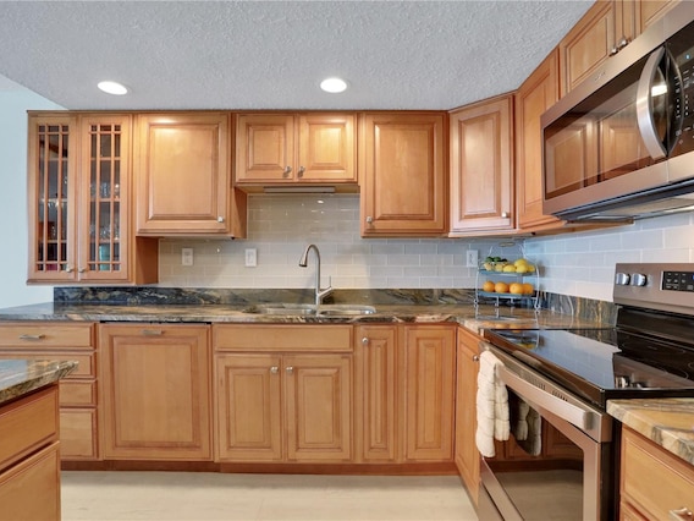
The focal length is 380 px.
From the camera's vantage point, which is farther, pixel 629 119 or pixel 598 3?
pixel 598 3

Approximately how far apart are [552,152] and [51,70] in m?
2.29

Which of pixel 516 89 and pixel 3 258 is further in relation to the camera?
pixel 3 258

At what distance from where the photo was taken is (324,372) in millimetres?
2008

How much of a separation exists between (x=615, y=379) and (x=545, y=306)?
56.2 inches

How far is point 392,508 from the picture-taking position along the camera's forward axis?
1.80 metres

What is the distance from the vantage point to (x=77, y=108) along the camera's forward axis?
7.66 feet

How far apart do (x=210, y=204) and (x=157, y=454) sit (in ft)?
4.58

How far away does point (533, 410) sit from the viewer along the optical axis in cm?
115

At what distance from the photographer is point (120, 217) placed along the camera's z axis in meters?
2.32

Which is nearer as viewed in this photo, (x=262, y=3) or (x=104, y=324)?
(x=262, y=3)

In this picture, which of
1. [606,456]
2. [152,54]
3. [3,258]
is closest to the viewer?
[606,456]

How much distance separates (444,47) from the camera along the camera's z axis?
1610mm

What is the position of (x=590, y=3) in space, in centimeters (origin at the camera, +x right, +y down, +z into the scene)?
(85, -90, 130)

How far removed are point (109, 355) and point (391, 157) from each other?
189cm

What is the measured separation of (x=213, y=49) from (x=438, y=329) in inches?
66.2

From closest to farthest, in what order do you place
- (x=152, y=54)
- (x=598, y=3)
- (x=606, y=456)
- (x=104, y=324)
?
(x=606, y=456), (x=598, y=3), (x=152, y=54), (x=104, y=324)

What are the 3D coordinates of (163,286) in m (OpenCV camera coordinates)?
(-1.22, 0.18, 2.60)

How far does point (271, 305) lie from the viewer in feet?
8.33

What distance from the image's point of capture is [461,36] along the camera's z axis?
1533mm

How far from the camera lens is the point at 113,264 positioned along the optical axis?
2.34 m

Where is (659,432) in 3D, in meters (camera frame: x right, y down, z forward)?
(0.54, 0.30, 0.65)

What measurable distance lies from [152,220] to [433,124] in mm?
1758
